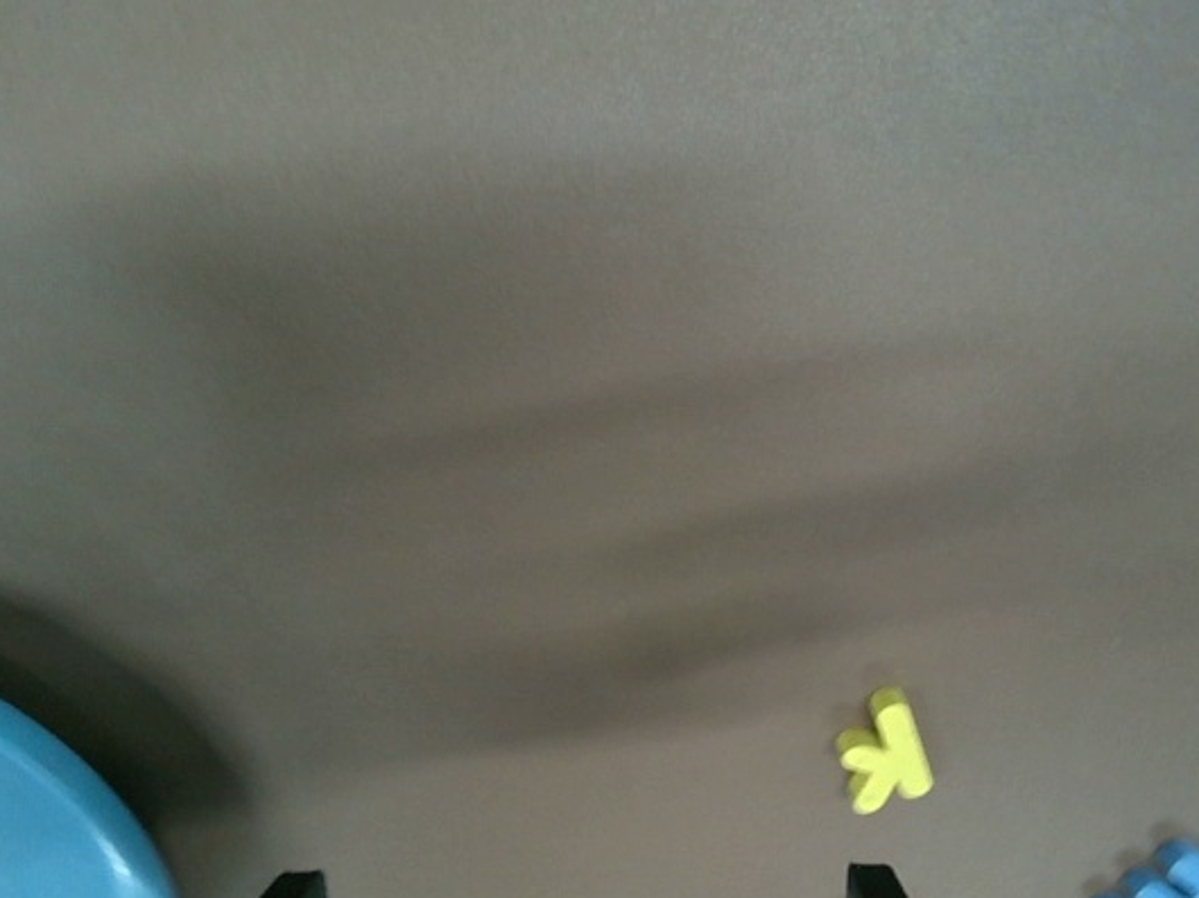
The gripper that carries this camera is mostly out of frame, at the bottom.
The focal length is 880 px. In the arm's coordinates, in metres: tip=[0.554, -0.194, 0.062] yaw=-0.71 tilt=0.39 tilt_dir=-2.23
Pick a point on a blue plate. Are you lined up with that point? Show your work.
Blue plate: pixel (7, 881)
Spot straight below the gripper: (600, 669)
Gap right in the image ≈ -0.168 m
Gap up in the image ≈ -0.060 m
Image right, in the arm's axes = (cos(yaw), sin(yaw)) = (cos(-0.71), sin(-0.71)) = (0.758, -0.652)
Image up, in the arm's axes = (-sin(yaw), cos(yaw)) = (0.652, 0.758)
Move = gap right × image right + gap up × image up = -0.168 × (0.758, -0.652) + (-0.060) × (0.652, 0.758) = (-0.166, 0.064) m
Goal = tip + move = (0.554, -0.194) + (-0.166, 0.064) = (0.388, -0.130) m
Distance to move = √((-0.166)² + 0.064²) = 0.178 m
Lined up (within 0.02 m)? 0.178 ≥ 0.02, so no
